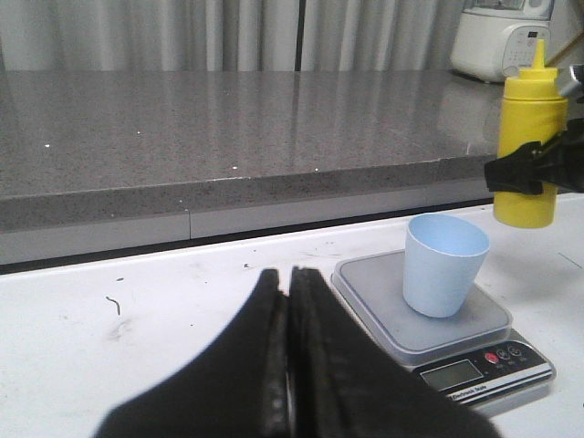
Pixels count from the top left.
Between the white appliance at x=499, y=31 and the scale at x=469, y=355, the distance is 97.9 cm.
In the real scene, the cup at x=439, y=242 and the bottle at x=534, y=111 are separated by 16.4 cm, point to point.
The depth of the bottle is 45.9 cm.
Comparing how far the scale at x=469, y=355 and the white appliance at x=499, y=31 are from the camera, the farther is the white appliance.
